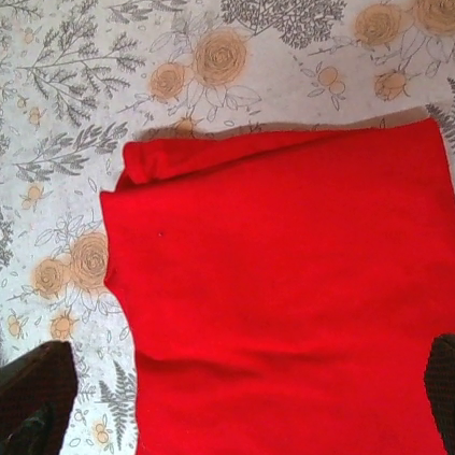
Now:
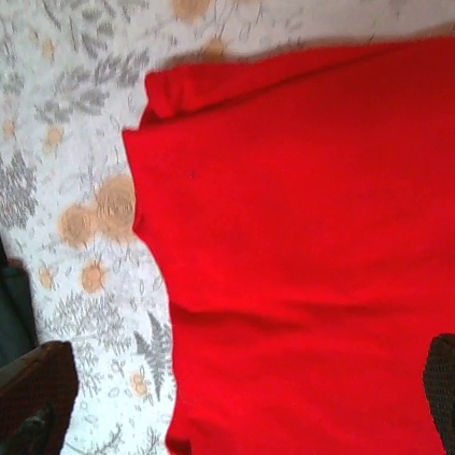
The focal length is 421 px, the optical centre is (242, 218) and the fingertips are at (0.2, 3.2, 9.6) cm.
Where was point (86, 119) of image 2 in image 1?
[66, 180]
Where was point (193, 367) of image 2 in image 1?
[155, 413]
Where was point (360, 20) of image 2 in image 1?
[308, 111]
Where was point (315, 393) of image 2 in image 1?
[267, 436]
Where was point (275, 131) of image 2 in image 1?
[236, 200]
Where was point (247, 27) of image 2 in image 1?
[214, 110]
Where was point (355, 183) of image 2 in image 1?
[302, 247]
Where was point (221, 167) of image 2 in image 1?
[187, 228]
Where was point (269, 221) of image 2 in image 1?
[228, 277]
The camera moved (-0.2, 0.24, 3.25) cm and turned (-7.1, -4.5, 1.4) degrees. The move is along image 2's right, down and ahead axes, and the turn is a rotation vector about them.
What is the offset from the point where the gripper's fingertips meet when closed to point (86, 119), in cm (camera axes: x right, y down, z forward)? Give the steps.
In image 1: (66, 180)
Lens distortion: small
Without the rotation = (66, 180) rotated by (7.1, 4.5, -1.4) degrees = (99, 132)
Disparity in x = 99 - 86 = 13 px
Pixels from centre = 99 - 242 = -143 px
Depth = (focal length * move right - pixels from centre * move ahead) / disparity = (421 * (-0.2) - (-143) * 3.25) / 13 = (-84.2 - (-464.75)) / 13 = 380.55 / 13 = 29.3 cm
Right of the camera = (x - centre x) * depth / focal length = (86 - 242) * 29.3 / 421 = -10.9 cm
Down from the camera = (y - centre y) * depth / focal length = (119 - 218) * 29.3 / 421 = -6.9 cm
From the fingertips = (right, down, depth) - fingertips = (-10.9, -6.9, 29.3) - (0.2, 3.2, 9.6) = (-11.1, -10.1, 19.7) cm
Is that point where the fingertips would close? no
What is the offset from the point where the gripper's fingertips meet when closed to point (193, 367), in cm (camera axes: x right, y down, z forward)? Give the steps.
In image 1: (155, 413)
Lens distortion: small, but there's too little parallax to triangulate reliably
Depth ~ 24.5 cm
Right of the camera = (x - centre x) * depth / focal length = (193 - 242) * 24.5 / 421 = -2.9 cm
Down from the camera = (y - centre y) * depth / focal length = (367 - 218) * 24.5 / 421 = 8.7 cm
From the fingertips = (right, down, depth) - fingertips = (-2.9, 8.7, 24.5) - (0.2, 3.2, 9.6) = (-3.1, 5.5, 14.9) cm
Is that point where the fingertips would close? no
